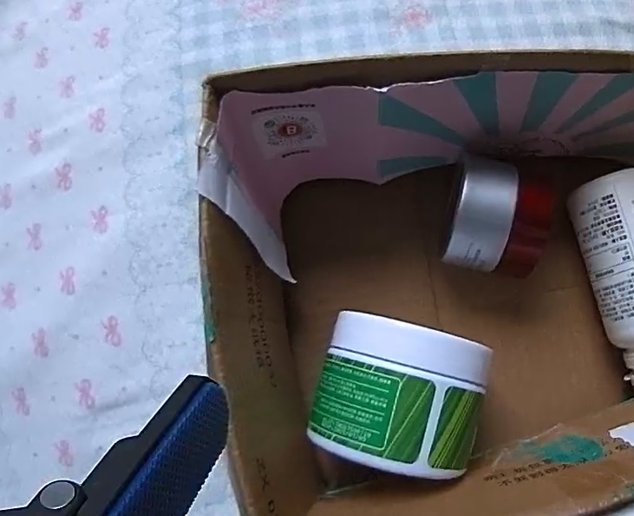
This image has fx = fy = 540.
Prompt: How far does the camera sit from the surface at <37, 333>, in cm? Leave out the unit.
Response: 27.0

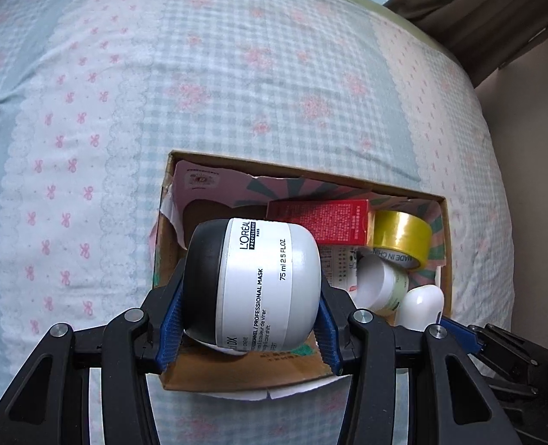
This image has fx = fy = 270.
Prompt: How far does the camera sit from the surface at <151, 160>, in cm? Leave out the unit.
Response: 25.0

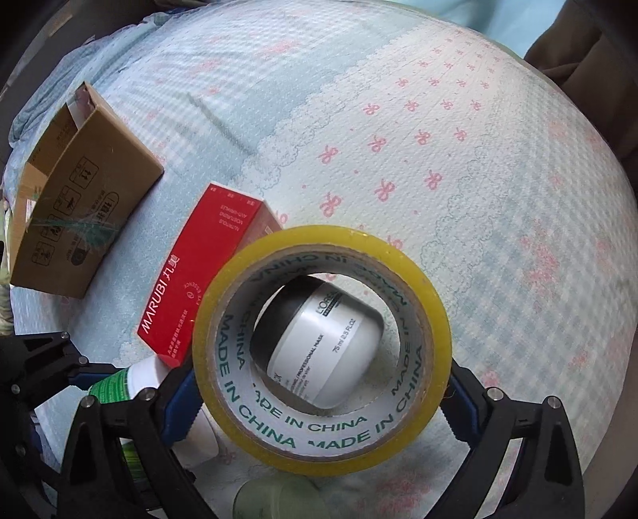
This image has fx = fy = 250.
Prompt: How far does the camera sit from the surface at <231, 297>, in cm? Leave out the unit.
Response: 8.1

